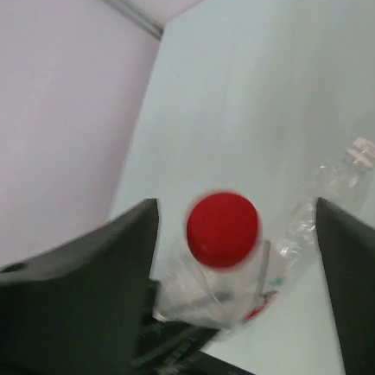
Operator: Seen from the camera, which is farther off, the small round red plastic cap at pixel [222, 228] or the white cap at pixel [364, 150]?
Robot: white cap
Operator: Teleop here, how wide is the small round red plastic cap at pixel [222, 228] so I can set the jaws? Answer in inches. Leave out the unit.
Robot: 1.1
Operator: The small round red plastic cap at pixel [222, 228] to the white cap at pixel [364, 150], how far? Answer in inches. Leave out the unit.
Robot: 10.3
